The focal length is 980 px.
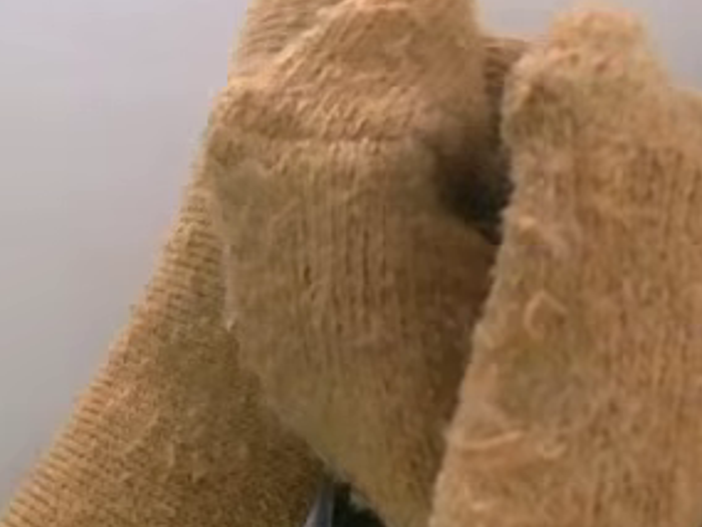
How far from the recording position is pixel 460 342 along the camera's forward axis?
7.2 cm

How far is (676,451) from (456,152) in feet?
0.10

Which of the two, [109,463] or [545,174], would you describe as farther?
[109,463]

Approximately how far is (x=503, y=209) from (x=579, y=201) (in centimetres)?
1.6

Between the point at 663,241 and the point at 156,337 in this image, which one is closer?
the point at 663,241

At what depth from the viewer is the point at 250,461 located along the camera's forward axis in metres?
0.09

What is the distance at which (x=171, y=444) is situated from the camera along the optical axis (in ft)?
0.31

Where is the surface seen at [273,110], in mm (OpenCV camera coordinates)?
(-6, -12, 78)

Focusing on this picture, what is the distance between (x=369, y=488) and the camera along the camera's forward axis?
73 millimetres

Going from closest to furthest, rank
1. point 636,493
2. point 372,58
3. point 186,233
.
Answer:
1. point 636,493
2. point 372,58
3. point 186,233

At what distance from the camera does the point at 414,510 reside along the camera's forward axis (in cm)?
6.9

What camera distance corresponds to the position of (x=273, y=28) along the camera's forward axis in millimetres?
88

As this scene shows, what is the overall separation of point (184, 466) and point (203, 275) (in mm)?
19

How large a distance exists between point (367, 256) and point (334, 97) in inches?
0.54

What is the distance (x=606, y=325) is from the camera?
6.0 cm

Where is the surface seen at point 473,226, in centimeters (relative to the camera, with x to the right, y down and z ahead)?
(1.0, -0.3, 7.6)

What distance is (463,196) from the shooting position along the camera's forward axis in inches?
3.04

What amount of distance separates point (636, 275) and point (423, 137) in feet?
0.07

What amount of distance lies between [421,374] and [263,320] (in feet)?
0.04

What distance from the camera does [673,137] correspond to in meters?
0.07

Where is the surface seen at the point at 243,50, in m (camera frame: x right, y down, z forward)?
(-0.009, -0.018, 0.088)

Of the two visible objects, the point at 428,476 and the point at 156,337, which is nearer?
the point at 428,476

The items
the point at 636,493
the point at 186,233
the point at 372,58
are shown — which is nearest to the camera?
the point at 636,493
